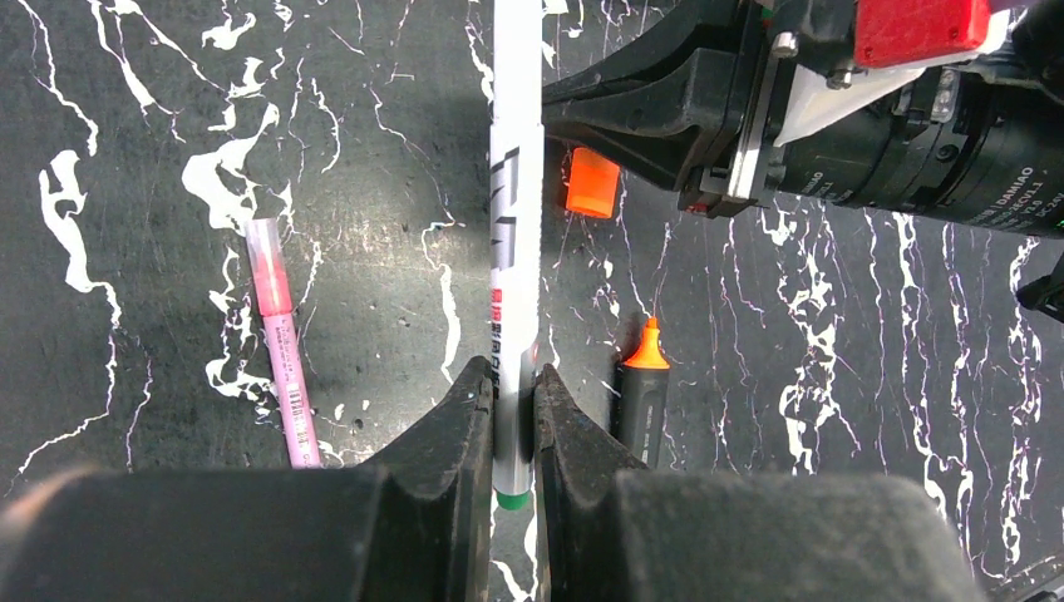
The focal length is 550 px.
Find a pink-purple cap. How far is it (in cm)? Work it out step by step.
Position in the image: (264, 241)
Opposite edges: (259, 220), (276, 313)
Size in pixels = √((276 − 259)² + (313 − 220)²) = 95 px
True size ≈ 3.8 cm
Distance = focal length × true size / size in pixels = 550 × 3.8 / 95 = 22.0 cm
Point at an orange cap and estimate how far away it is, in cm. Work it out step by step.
Position in the image: (596, 172)
Opposite edges: (570, 179), (616, 186)
Size in pixels = √((616 − 570)² + (186 − 179)²) = 47 px
True size ≈ 2.5 cm
Distance = focal length × true size / size in pixels = 550 × 2.5 / 47 = 29.3 cm
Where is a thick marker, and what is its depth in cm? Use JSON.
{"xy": [515, 156], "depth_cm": 9.9}
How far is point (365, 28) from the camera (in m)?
0.241
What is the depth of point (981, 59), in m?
0.161
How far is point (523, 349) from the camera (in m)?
0.118
